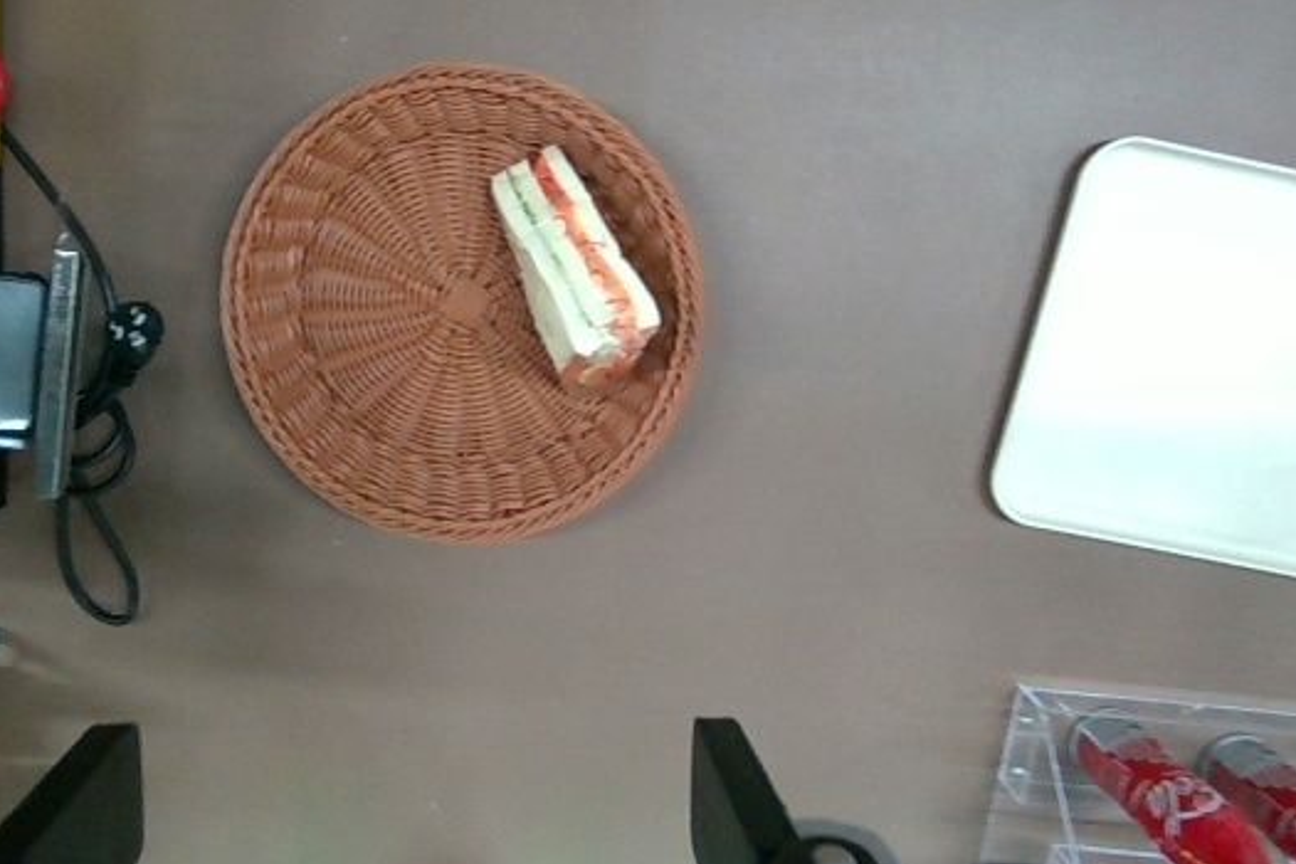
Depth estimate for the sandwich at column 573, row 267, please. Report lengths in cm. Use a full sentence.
From the viewpoint of this photo, the sandwich at column 573, row 267 is 52.4 cm away.
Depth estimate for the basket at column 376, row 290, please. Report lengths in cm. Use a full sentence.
From the viewpoint of this photo, the basket at column 376, row 290 is 61.3 cm away.
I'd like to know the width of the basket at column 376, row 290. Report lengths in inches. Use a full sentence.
The width of the basket at column 376, row 290 is 11.6 in.
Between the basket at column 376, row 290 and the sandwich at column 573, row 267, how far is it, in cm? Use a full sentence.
The distance from the sandwich at column 573, row 267 to the basket at column 376, row 290 is 15.3 cm.
